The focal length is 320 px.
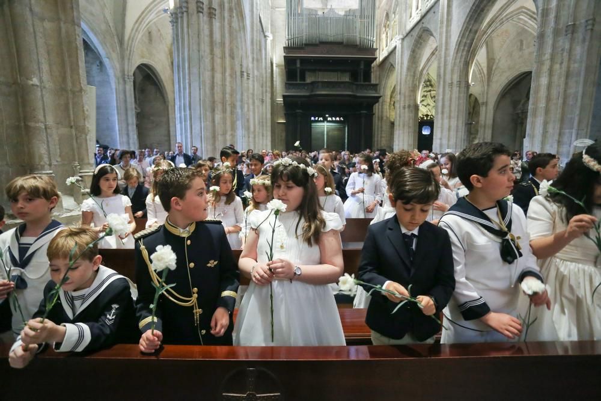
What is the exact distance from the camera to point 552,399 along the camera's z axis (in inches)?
51.3

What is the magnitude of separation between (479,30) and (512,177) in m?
16.8

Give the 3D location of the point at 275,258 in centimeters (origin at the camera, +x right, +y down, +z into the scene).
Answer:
(-14, 33, 185)

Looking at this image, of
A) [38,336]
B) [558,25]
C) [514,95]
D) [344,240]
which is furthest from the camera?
[514,95]

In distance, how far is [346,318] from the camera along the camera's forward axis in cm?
258

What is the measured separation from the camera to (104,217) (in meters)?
3.21

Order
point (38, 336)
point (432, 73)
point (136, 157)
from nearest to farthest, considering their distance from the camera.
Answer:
point (38, 336) < point (136, 157) < point (432, 73)

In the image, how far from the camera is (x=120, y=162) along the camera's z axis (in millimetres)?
7320

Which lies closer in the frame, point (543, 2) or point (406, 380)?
point (406, 380)

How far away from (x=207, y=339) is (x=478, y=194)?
161 cm

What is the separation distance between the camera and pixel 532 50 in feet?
62.2

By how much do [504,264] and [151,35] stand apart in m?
22.4

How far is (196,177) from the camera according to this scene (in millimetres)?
1733

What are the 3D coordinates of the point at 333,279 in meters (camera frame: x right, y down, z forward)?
(0.18, 0.44, 1.80)

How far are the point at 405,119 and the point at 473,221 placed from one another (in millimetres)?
22144

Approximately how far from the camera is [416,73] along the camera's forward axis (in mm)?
21844

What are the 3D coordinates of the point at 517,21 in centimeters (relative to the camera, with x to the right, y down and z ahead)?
(1210, -994, 1808)

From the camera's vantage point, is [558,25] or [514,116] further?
[514,116]

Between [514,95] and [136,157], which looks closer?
[136,157]

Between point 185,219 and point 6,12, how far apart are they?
3.82m

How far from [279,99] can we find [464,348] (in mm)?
27470

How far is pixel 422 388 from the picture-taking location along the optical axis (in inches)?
51.7

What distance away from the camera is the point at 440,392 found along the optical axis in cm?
131
